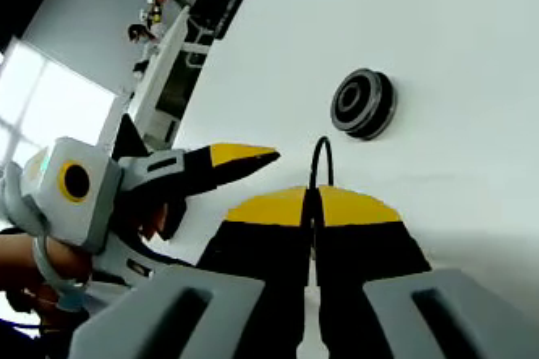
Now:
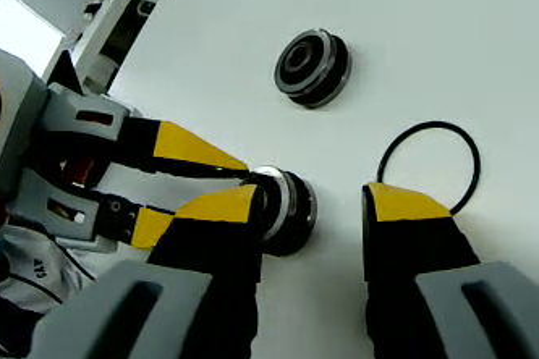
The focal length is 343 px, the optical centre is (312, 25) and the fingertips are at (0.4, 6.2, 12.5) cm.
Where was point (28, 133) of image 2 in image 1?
[112, 200]
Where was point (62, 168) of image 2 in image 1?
[139, 232]
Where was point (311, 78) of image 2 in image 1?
[363, 114]
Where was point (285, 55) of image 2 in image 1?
[338, 96]
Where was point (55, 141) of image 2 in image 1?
[133, 199]
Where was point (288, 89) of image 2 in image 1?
[345, 127]
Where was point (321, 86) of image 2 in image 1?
[373, 120]
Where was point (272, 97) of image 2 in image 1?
[331, 134]
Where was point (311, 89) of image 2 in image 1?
[365, 124]
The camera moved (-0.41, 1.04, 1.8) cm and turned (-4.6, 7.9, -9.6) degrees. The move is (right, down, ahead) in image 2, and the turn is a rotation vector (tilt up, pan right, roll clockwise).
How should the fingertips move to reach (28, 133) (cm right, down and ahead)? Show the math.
In image 1: (112, 200)
Lens distortion: too large to triangulate
Estimated depth ≈ 13.1 cm
Right of the camera ≈ -15.4 cm
Down from the camera ≈ 5.9 cm
From the fingertips = (right, down, depth) - fingertips = (-15.4, 5.9, 13.1) - (0.4, 6.2, 12.5) = (-15.8, -0.3, 0.6) cm
Between the fingers? no
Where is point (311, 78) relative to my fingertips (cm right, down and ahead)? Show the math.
In image 1: (363, 114)
Lens distortion: too large to triangulate
Estimated depth ≈ 17.1 cm
Right of the camera = (x - centre x) · depth / focal length = (311 - 312) · 17.1 / 343 = 0.0 cm
Down from the camera = (y - centre y) · depth / focal length = (78 - 25) · 17.1 / 343 = 2.6 cm
From the fingertips = (right, down, depth) - fingertips = (0.0, 2.6, 17.1) - (0.4, 6.2, 12.5) = (-0.4, -3.6, 4.6) cm
Between the fingers? no
